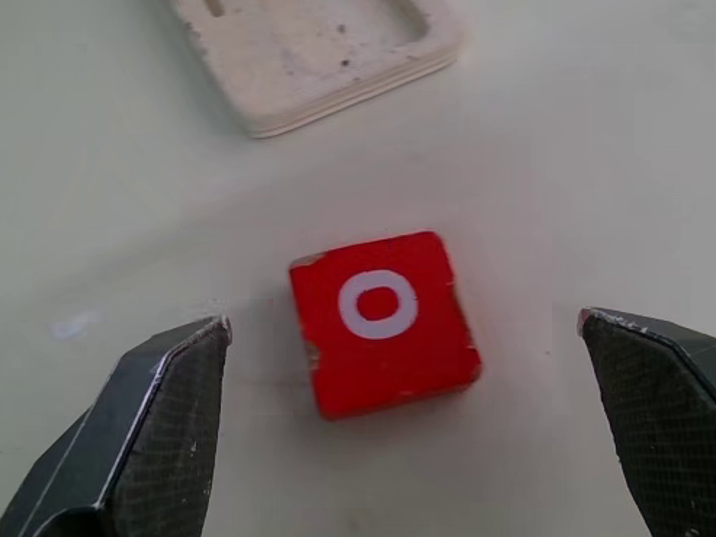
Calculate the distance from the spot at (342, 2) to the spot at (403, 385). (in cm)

~10.1 centimeters.

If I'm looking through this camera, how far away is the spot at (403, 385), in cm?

~10.3 centimeters.

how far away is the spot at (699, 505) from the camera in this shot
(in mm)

~67 millimeters.

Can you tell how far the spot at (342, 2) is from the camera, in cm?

~14.9 centimeters.

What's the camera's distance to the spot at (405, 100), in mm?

~140 millimeters.

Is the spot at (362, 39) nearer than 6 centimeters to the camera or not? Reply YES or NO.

NO.

